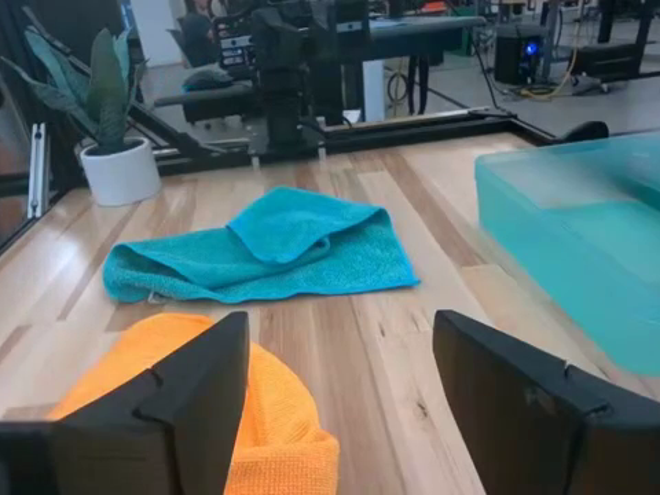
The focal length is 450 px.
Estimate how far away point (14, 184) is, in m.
0.742
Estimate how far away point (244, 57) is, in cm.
53.8
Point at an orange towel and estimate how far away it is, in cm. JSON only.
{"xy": [286, 454], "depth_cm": 21.3}
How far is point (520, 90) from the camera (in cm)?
456.4
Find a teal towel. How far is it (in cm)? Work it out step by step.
Position in the image: (311, 242)
Endpoints: (107, 258), (394, 234)
Size in the image = √((394 − 107)² + (258 − 234)²) = 288 px
Real size ≈ 27.8 cm
Distance = focal length × real size ÷ size in the image = 450 × 27.8 ÷ 288 = 43.4 cm
